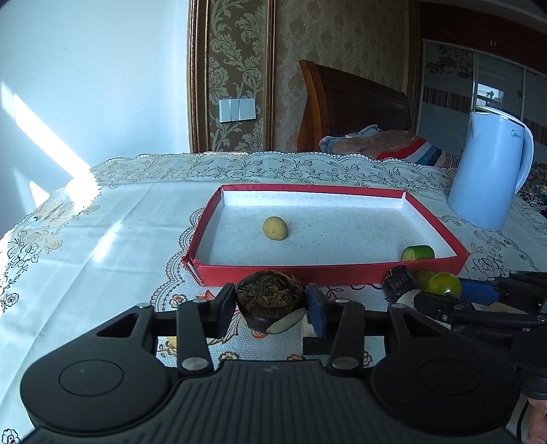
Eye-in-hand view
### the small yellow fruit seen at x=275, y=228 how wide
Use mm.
31 millimetres

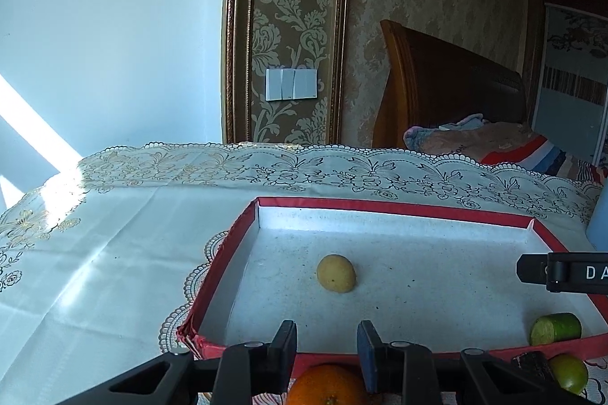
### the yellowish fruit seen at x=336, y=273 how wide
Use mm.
31 millimetres

